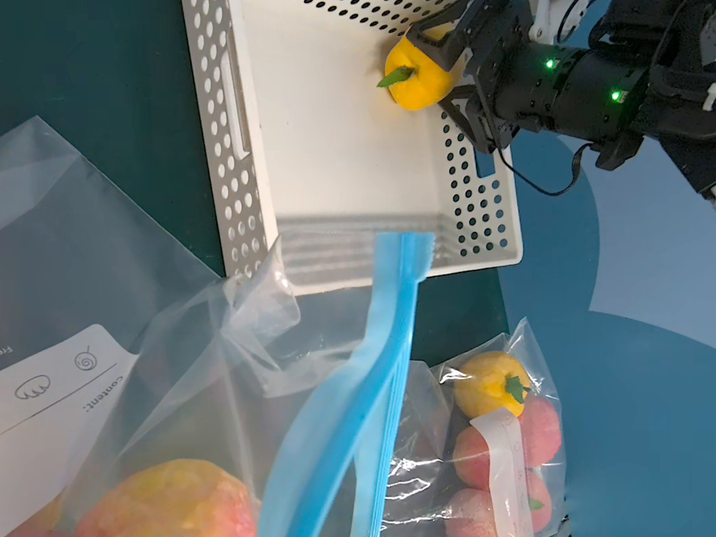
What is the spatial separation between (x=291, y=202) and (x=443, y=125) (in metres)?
0.235

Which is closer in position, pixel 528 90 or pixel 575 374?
pixel 528 90

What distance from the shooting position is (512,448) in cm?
46.1

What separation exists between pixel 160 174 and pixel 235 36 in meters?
0.100

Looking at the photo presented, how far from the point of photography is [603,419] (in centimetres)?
64.8

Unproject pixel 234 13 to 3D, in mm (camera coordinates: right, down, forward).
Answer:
(-78, -145, 286)

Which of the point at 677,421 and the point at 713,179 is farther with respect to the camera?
the point at 677,421

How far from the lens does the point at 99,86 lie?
0.291 m

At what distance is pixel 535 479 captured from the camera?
0.497m

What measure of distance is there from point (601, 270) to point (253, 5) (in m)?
0.489

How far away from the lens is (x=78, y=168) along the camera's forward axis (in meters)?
0.271

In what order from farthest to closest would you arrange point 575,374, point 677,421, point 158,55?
point 575,374, point 677,421, point 158,55

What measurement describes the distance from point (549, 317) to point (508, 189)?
9.01 inches

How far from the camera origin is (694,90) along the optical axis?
338mm

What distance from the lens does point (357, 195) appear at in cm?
46.2

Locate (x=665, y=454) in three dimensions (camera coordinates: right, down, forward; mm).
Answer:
(367, 216, 610)

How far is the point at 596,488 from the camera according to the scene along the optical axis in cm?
66.5

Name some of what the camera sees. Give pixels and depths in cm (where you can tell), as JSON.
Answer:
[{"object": "clear zip-top bag", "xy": [26, 227]}, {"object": "white perforated basket", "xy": [230, 100], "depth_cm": 29.5}]
